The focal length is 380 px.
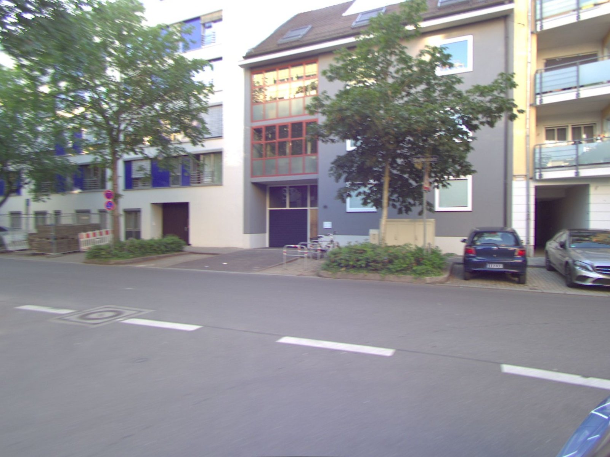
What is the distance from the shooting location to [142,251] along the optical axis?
1726 cm

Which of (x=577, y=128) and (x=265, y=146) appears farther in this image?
(x=265, y=146)

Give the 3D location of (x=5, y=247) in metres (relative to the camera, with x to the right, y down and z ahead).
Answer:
(-17.20, 1.03, 21.47)

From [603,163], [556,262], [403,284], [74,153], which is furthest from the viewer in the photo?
[74,153]

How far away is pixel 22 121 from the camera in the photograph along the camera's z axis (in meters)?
20.6

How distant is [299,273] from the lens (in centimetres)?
1238

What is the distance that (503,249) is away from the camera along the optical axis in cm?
1039

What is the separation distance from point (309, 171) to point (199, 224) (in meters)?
7.52

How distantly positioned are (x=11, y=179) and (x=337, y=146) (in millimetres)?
21649

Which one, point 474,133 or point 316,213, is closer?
point 474,133

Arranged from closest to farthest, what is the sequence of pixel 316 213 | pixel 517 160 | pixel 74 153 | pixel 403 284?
pixel 403 284 → pixel 517 160 → pixel 316 213 → pixel 74 153

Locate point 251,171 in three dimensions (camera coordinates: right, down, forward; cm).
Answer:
(-294, -303, 2077)

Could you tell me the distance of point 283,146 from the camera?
2454 centimetres

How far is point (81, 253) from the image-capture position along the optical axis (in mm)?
19316

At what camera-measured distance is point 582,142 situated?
14212 millimetres

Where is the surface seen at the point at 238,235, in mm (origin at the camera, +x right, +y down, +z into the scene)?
(-3703, 380, 21090)

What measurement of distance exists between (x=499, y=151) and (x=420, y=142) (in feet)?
20.8

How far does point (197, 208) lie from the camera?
72.9 ft

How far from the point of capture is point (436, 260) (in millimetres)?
11271

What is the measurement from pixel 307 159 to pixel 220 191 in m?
5.59

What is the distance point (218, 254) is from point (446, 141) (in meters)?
11.3

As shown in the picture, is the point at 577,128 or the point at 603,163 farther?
the point at 577,128

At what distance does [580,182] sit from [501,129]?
3.55 metres
